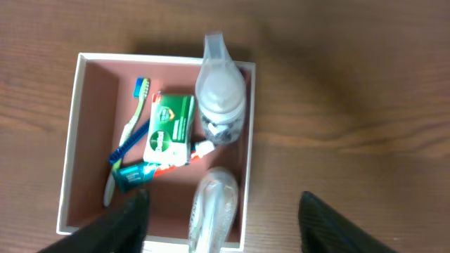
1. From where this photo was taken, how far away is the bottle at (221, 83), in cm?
About 15.9 centimeters.
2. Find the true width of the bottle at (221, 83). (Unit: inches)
About 1.4 inches across.
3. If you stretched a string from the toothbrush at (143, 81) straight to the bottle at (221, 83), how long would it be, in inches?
~7.8 inches
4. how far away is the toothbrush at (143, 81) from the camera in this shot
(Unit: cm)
Looks like 32.0 centimeters.
